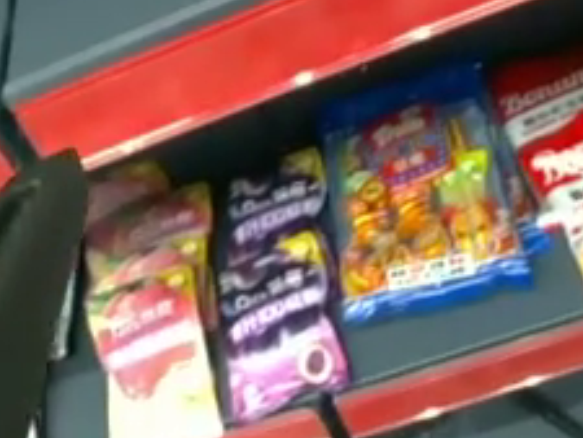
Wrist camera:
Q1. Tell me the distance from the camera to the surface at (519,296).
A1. That's 687 mm.

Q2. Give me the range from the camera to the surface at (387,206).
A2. Depth: 752 mm.

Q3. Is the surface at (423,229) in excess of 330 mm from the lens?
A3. Yes

